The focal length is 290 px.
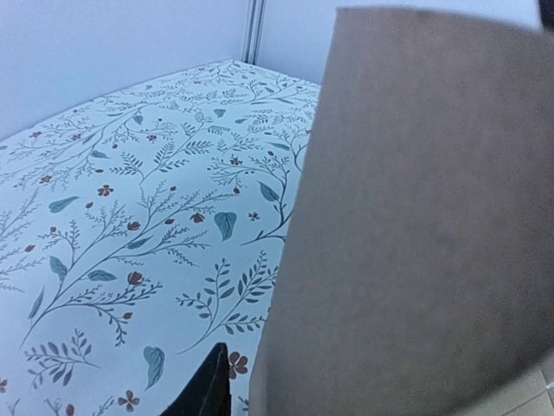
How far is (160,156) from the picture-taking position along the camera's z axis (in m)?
0.31

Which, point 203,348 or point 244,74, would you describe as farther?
point 244,74

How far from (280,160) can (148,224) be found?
0.17m

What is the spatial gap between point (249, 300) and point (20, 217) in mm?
228

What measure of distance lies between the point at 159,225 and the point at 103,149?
0.495 feet

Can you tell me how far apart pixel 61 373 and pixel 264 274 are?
159 millimetres

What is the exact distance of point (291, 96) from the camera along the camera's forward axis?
1.684 ft

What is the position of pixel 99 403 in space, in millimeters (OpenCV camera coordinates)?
(-100, 114, 122)

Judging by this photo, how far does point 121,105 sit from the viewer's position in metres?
0.40

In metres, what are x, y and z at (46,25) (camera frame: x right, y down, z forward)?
(-0.317, -0.247, 0.272)

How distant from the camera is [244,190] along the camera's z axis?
0.942ft

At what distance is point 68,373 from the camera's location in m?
0.13

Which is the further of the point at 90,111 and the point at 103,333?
the point at 90,111

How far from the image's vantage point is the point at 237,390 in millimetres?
148

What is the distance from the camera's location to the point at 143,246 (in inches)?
8.48

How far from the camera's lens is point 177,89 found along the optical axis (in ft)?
1.54

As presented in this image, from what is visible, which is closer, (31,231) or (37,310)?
(37,310)

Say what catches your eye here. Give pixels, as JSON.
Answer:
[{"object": "panel", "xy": [424, 226]}]
